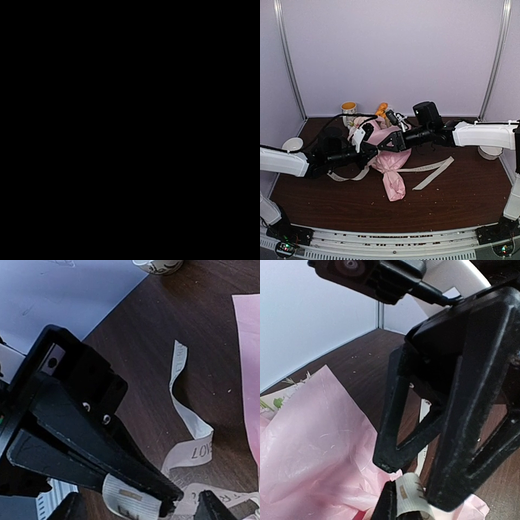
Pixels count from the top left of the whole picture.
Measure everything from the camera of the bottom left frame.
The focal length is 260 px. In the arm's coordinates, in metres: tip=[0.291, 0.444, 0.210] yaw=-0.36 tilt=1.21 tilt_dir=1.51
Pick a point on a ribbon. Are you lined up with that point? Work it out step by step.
Ribbon: at (134, 502)
Spot straight below the gripper: (140, 504)
Gap right in the image ~ -0.003 m
Gap up in the image ~ 0.001 m
Image right, in the arm's axes = (cos(yaw), sin(yaw)) = (cos(-0.36), sin(-0.36)) = (0.936, -0.352)
Image up, in the arm's axes = (-sin(yaw), cos(yaw)) = (0.352, 0.936)
Move = gap right * image right + gap up * image up = -0.003 * (0.936, -0.352) + 0.001 * (0.352, 0.936) = (-0.002, 0.002) m
Target = tip + move = (0.291, 0.444) + (-0.002, 0.002) = (0.289, 0.446) m
Length of the move = sqrt((-0.002)**2 + 0.002**2) = 0.003 m
Lined up (within 0.02 m)? 0.003 < 0.02, so yes
